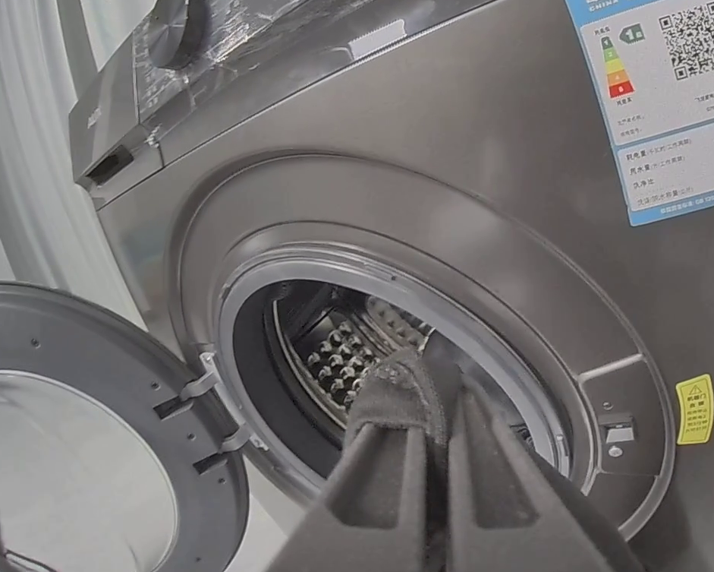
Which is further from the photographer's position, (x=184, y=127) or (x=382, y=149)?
(x=184, y=127)

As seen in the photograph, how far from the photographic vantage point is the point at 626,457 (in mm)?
220

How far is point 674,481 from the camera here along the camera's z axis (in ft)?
0.680

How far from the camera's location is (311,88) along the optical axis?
19.6 centimetres

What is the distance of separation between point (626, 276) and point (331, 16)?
0.641ft

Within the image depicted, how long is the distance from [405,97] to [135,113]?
0.793ft

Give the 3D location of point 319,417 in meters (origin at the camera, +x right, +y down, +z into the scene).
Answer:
(-0.047, 0.157, 0.484)

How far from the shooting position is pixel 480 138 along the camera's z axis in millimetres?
164

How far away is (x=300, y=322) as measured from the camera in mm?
606

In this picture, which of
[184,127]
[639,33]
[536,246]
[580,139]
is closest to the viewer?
[639,33]

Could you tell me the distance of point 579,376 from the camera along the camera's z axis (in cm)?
21.1

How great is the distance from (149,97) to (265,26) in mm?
141

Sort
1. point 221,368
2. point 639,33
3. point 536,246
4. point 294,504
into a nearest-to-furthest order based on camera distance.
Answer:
point 639,33, point 536,246, point 221,368, point 294,504

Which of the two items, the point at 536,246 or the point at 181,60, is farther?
the point at 181,60

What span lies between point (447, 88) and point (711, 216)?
0.134m

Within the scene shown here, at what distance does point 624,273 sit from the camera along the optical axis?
0.161 m

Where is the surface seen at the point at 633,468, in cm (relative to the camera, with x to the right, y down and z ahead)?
(17.1, 13.2, 22.1)

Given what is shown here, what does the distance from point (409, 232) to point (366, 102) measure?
0.250 feet

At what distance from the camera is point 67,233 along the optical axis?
1542 mm

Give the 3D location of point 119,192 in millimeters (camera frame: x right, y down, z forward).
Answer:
(-244, -80, 372)

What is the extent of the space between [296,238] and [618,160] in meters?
0.205

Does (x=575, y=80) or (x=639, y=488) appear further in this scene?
(x=639, y=488)

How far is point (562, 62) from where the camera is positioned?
0.419 ft
